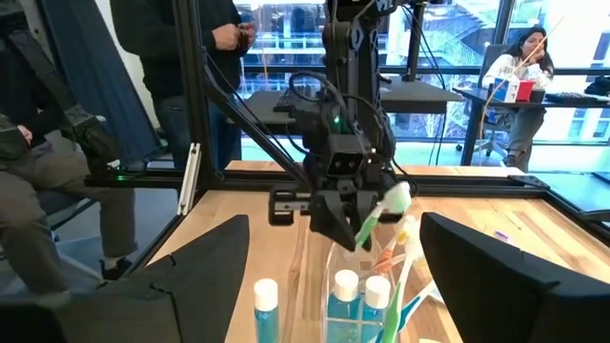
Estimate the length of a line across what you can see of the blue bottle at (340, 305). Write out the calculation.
Physical size ≈ 3.0 cm
Edge pixels: (328, 305), (359, 307)
Apparent size = sqrt((359 - 328)^2 + (307 - 305)^2) = 31 px
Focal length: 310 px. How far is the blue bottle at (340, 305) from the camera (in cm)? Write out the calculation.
Depth = focal length * physical size / apparent size = 310 * 3.0 / 31 = 30.0 cm
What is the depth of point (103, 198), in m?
1.323
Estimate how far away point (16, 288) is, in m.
1.259
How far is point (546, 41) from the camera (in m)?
2.224
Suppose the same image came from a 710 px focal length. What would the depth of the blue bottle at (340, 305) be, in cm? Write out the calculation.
Depth = focal length * physical size / apparent size = 710 * 3.0 / 31 = 68.7 cm
